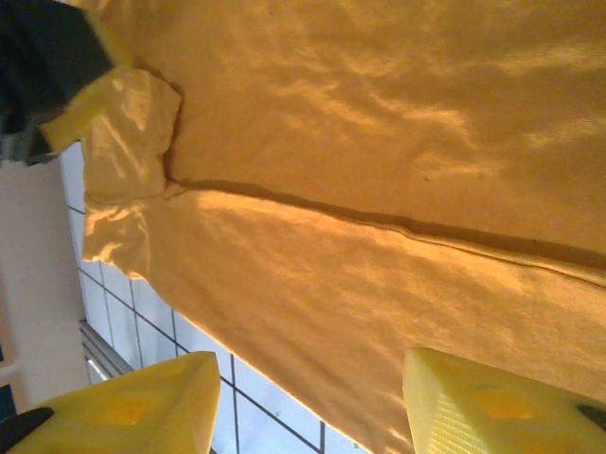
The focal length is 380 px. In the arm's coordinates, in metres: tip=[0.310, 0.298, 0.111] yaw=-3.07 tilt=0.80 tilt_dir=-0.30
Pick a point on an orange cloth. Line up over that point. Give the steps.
Orange cloth: pixel (358, 125)
Spot straight below the gripper: (461, 278)
Error right in the image ~ -0.051 m
Error up in the image ~ 0.066 m
Image right, in the arm's axes = (cos(yaw), sin(yaw)) = (cos(-3.07), sin(-3.07)) = (-0.997, -0.072)
Image up, in the arm's axes = (-sin(yaw), cos(yaw)) = (0.072, -0.997)
Move = error right * image right + error up * image up = -0.051 * (-0.997, -0.072) + 0.066 * (0.072, -0.997) = (0.056, -0.062) m
Goal = tip + move = (0.310, 0.298) + (0.056, -0.062) = (0.366, 0.236) m
Length of the move = sqrt(0.056**2 + (-0.062)**2) = 0.084 m
Lined up before the move (within 0.02 m)? 0.084 >= 0.02, so no
